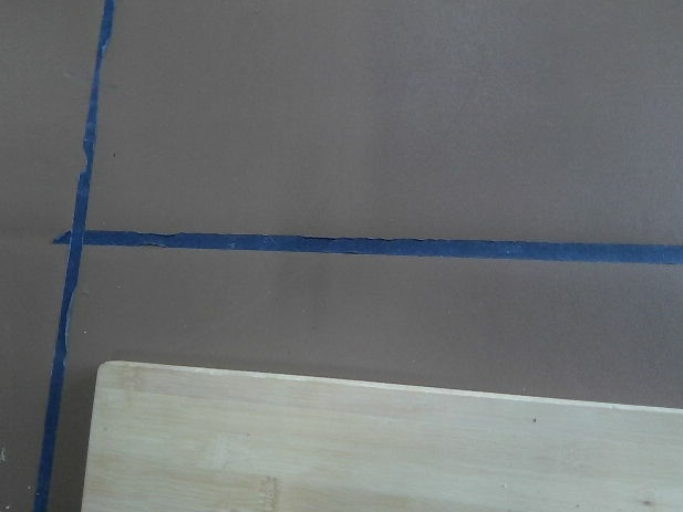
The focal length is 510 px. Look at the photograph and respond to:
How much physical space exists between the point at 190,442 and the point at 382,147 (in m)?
0.209

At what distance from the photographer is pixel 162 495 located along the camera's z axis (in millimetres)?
295

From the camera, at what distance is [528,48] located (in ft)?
1.009

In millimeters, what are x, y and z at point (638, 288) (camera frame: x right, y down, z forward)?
(159, 17, 275)

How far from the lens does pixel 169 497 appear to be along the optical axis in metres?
0.294

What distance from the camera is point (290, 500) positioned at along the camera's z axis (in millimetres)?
281

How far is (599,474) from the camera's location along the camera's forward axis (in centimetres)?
25.4

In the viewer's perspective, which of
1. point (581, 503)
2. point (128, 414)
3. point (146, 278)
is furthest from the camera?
point (146, 278)

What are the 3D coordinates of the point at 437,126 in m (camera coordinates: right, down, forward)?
(0.059, -0.079, 0.311)

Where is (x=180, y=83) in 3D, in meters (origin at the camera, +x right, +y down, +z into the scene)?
(-0.111, -0.119, 0.352)

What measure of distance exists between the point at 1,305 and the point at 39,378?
0.200ft

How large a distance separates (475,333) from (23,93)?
36.8 cm

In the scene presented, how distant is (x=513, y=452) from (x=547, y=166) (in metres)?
0.159

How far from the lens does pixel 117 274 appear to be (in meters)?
0.340

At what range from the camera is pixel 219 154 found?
338 millimetres

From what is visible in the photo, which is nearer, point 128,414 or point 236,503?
point 236,503

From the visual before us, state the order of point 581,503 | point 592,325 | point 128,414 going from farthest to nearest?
point 128,414 > point 592,325 > point 581,503

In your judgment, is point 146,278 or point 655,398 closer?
point 655,398

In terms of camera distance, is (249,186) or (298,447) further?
(249,186)

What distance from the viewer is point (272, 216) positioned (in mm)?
324

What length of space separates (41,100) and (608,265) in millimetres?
399

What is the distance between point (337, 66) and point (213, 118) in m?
0.090

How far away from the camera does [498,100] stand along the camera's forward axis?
1.004 feet
